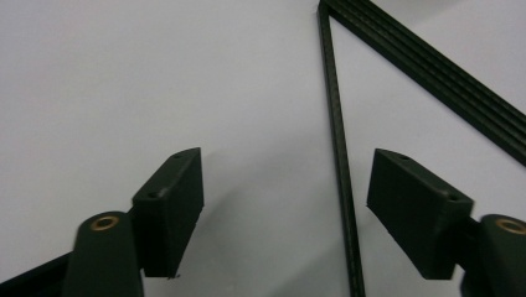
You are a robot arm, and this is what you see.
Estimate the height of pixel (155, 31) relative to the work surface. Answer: around 0.000 meters
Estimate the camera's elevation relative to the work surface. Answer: around 0.112 meters
